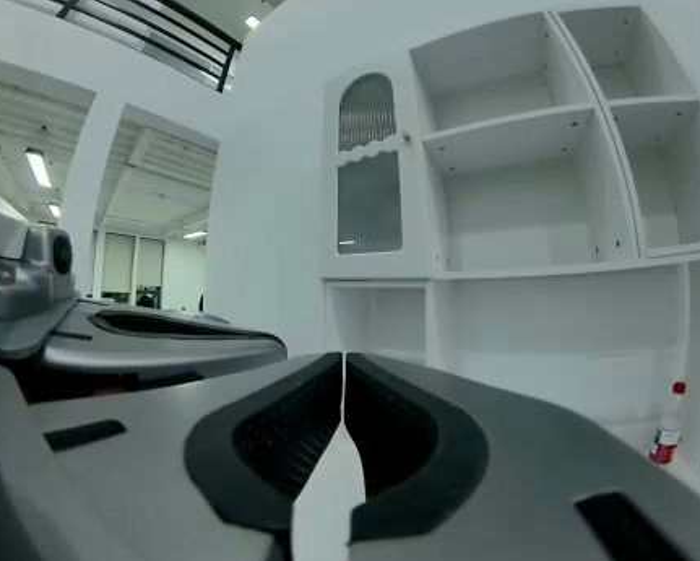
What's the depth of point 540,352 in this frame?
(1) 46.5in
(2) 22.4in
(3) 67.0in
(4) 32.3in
(2)
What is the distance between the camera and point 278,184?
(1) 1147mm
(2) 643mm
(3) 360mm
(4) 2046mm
(1)
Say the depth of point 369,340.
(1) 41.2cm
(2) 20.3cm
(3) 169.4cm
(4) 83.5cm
(4)
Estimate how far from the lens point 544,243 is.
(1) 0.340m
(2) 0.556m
(2)
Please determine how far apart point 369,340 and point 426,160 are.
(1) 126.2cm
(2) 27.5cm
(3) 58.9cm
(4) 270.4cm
(3)
